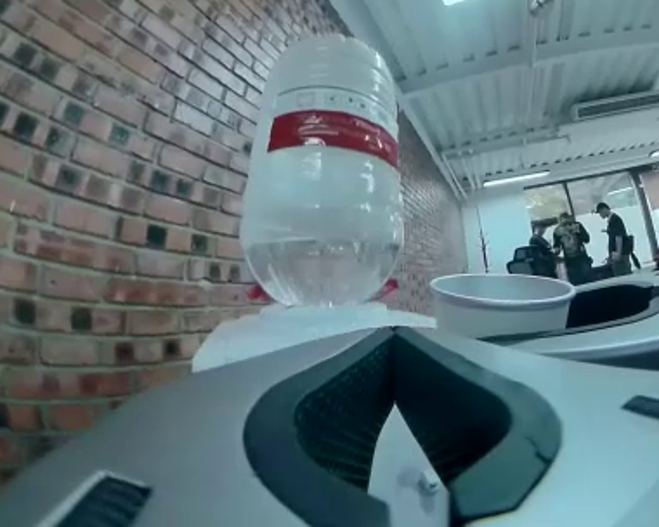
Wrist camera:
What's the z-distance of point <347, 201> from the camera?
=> Roughly 29.3 centimetres
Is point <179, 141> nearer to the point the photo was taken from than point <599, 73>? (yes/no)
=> Yes
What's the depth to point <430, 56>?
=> Roughly 177.0 centimetres
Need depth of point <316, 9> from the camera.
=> Roughly 94.4 centimetres
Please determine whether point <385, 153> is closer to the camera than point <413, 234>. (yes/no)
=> Yes
